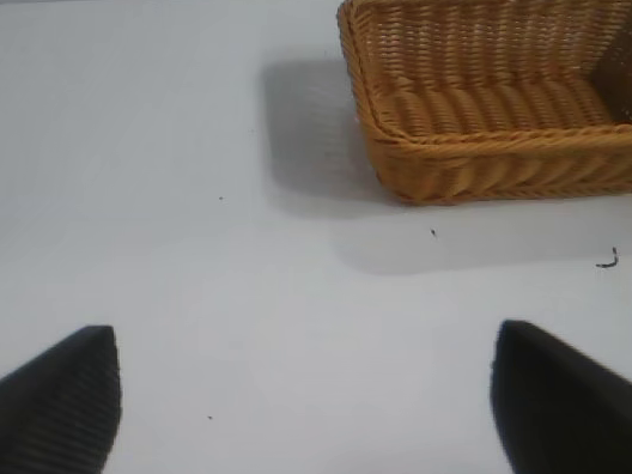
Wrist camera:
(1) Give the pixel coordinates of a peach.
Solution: This image doesn't seem to have a peach in it.
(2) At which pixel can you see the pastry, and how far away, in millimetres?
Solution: I can't answer that: there isn't a pastry in the photo.
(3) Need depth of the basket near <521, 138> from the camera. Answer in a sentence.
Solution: It's about 365 millimetres away.
